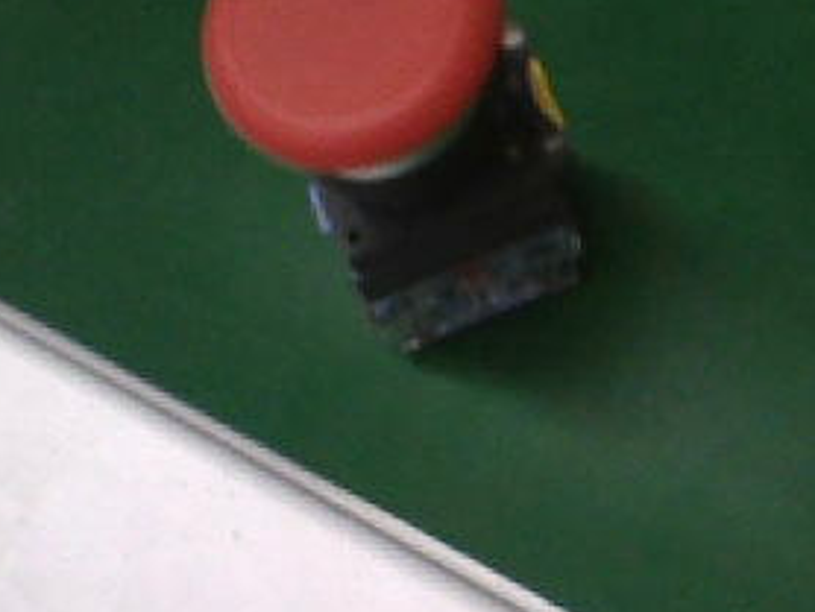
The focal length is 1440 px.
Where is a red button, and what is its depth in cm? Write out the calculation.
Position in the image: (353, 21)
Edge pixels: (203, 26), (499, 26)
Apparent size = 499 - 203 = 296 px
True size ~ 3.6 cm
Distance = focal length * true size / apparent size = 1440 * 3.6 / 296 = 17.5 cm
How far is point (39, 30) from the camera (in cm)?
27.5
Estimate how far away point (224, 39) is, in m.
0.18
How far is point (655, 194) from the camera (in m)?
0.24
